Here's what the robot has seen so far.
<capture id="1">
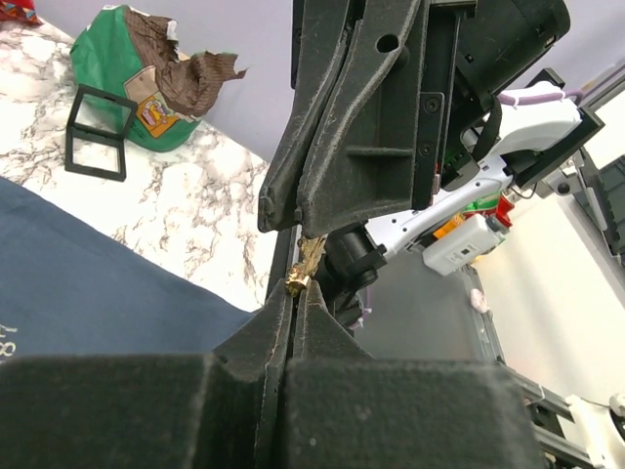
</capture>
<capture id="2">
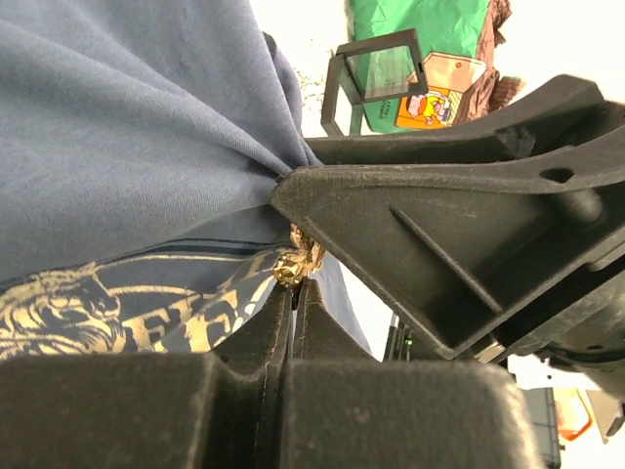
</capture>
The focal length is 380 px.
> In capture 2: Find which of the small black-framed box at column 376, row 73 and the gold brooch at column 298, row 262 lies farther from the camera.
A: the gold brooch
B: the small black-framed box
B: the small black-framed box
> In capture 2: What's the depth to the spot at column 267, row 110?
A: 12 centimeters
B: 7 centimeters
A: 12 centimeters
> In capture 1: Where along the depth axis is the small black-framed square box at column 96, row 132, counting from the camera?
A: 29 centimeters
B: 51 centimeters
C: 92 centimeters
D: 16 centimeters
B: 51 centimeters
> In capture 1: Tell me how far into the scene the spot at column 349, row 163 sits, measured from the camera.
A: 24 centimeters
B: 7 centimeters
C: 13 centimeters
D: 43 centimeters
C: 13 centimeters
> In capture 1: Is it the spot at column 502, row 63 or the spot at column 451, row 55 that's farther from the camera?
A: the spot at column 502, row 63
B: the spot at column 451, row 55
A: the spot at column 502, row 63
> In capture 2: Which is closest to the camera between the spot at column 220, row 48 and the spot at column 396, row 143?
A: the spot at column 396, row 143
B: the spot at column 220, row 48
B: the spot at column 220, row 48
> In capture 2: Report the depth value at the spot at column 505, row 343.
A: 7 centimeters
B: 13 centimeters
B: 13 centimeters
